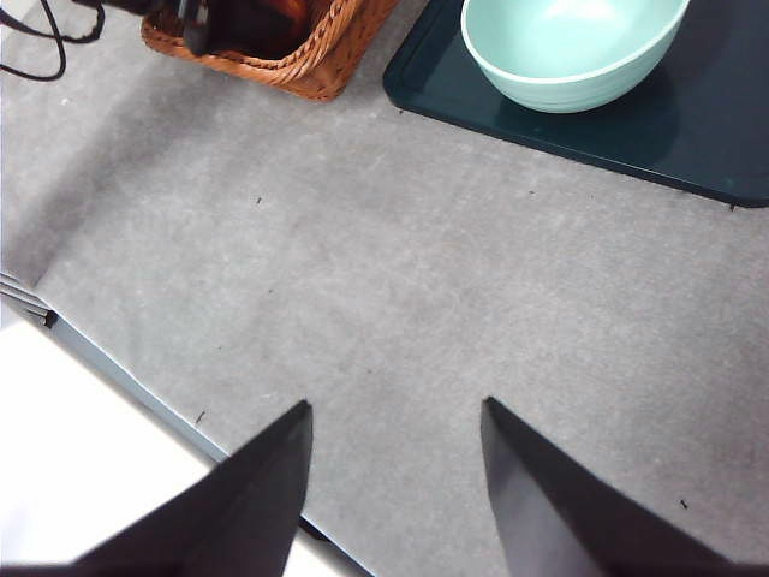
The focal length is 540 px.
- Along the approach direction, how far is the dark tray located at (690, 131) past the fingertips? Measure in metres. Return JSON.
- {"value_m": 0.206}
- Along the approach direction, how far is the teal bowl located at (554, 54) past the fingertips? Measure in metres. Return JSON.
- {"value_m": 0.277}
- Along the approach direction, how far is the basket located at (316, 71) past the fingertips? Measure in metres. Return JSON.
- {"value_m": 0.295}
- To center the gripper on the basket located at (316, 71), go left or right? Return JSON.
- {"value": "left"}
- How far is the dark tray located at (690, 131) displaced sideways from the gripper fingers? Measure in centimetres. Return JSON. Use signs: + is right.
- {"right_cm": 16.3}
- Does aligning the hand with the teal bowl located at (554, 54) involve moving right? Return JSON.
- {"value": true}
